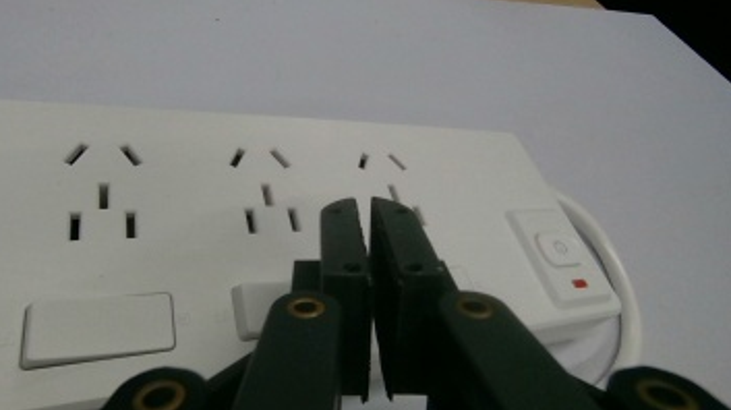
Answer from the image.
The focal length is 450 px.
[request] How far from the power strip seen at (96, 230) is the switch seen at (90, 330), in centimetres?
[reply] About 2.6 cm apart.
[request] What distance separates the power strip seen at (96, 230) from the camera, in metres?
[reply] It's 0.110 m away.
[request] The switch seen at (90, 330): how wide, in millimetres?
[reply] 13 mm wide.
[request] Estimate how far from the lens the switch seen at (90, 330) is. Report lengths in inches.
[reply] Somewhere near 3.7 in.
